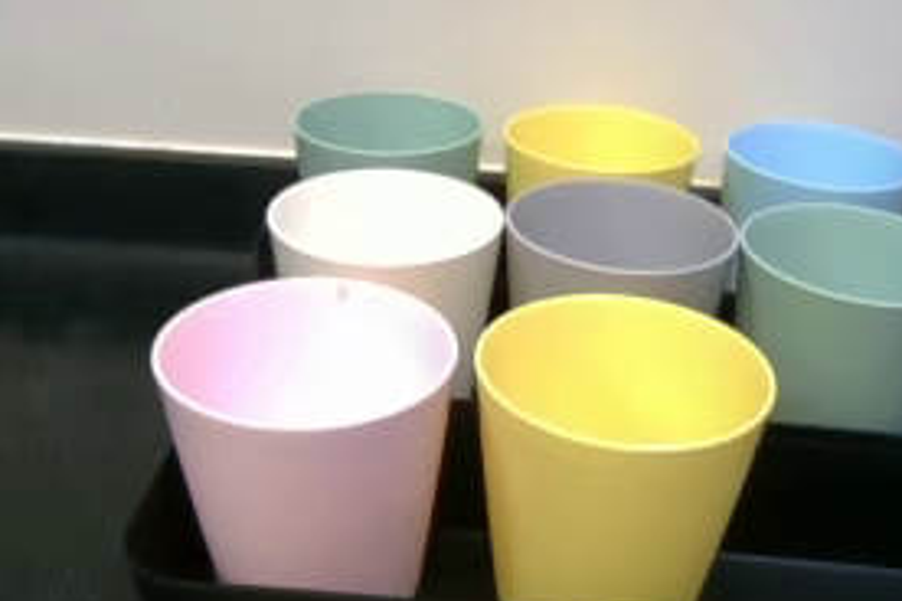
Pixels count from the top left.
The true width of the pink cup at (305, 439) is 6.6 cm.
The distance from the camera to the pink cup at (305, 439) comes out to 24.1 cm.
